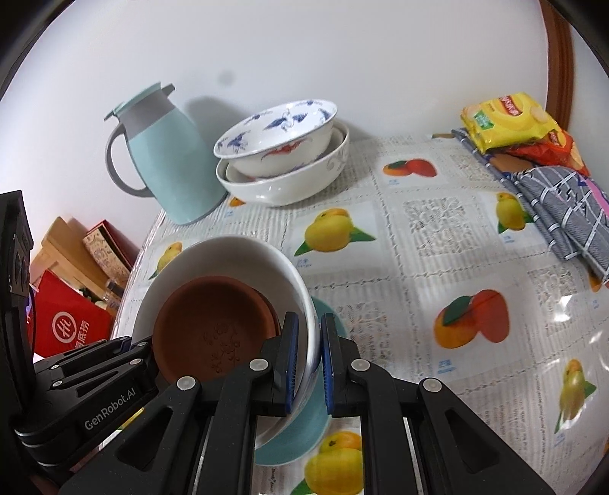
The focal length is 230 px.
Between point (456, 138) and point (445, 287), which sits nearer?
point (445, 287)

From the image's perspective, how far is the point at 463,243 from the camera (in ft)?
0.708

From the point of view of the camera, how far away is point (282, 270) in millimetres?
122

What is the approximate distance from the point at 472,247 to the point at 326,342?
8.43 inches

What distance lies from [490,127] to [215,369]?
450 mm

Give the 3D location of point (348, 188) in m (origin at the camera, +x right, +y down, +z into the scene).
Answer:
(0.053, -0.098, 0.309)

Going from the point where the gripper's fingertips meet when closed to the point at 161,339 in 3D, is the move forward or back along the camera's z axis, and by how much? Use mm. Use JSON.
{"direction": "back", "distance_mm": 23}

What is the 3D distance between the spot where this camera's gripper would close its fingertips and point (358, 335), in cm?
8.1

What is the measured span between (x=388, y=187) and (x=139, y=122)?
1.192 ft

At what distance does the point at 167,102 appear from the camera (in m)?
0.242

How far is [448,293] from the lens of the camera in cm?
19.1

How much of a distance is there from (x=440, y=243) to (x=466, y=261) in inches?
1.38

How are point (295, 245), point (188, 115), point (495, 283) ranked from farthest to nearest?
point (188, 115)
point (295, 245)
point (495, 283)

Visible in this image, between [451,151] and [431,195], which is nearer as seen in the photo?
[431,195]

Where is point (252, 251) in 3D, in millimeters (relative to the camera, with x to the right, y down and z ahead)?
(-33, -5, 132)

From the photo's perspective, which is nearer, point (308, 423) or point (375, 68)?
point (308, 423)

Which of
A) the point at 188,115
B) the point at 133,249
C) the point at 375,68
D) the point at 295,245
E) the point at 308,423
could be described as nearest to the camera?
the point at 308,423

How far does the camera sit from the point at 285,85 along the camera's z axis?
1.039 feet

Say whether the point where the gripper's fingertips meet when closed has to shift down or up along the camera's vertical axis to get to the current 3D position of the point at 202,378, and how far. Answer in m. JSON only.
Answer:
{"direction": "down", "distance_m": 0.028}

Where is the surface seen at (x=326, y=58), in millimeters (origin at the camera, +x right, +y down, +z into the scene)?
(27, -330, 280)

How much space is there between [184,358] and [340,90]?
16.84 inches

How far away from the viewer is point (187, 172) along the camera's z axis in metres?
0.307

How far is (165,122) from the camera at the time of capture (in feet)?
0.806

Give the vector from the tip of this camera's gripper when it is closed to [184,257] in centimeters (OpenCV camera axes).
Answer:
(-8.3, -3.8, 0.9)

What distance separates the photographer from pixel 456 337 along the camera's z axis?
0.166 m

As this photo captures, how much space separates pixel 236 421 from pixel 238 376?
2.0 centimetres

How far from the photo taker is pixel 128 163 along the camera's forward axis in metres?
0.387
